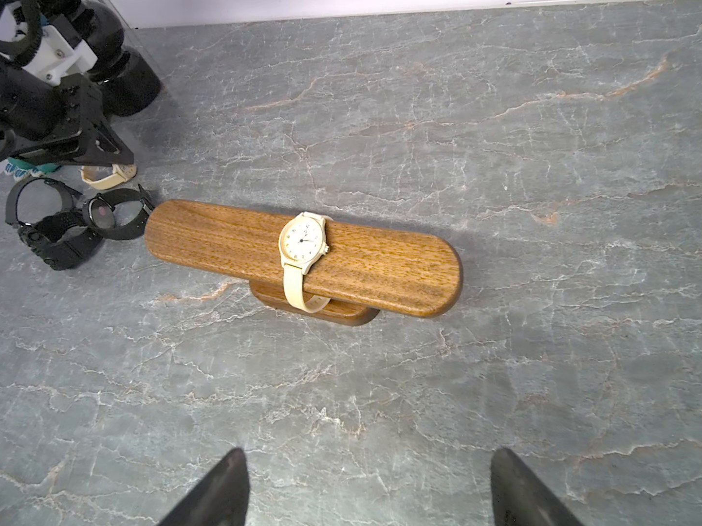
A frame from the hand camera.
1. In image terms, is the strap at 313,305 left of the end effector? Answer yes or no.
Yes
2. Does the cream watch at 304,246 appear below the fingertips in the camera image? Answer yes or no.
No
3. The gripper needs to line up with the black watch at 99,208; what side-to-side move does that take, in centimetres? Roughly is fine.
32cm to the left
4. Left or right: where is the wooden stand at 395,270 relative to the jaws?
Right
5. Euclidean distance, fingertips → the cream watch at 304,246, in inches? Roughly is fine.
6in
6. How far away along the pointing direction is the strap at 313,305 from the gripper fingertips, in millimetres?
150mm
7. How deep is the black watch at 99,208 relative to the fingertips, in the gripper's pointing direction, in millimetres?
315mm
